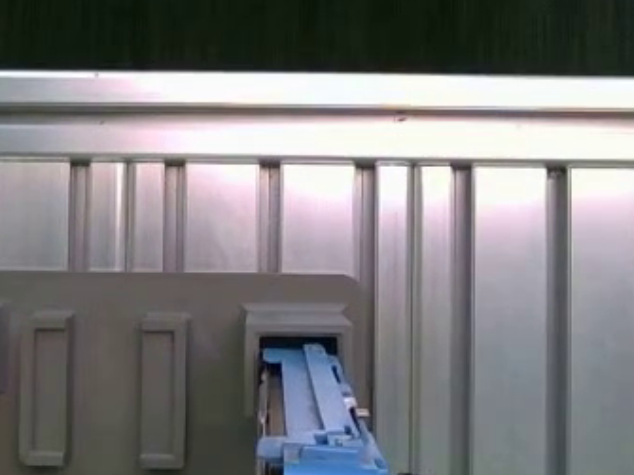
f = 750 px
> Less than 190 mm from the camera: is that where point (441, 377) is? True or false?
False
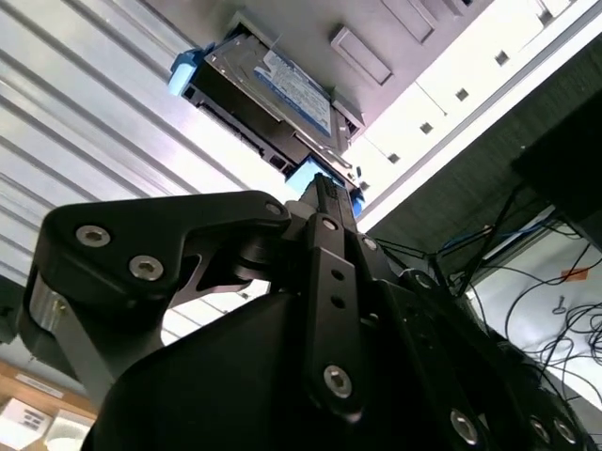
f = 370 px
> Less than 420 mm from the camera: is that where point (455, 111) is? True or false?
True
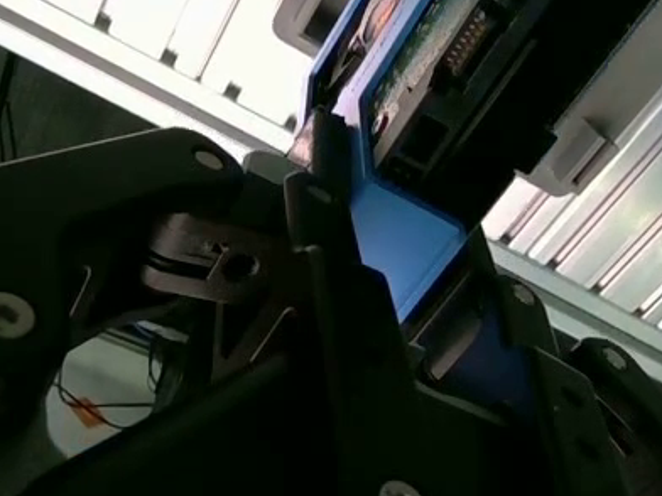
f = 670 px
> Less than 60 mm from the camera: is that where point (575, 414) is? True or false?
False
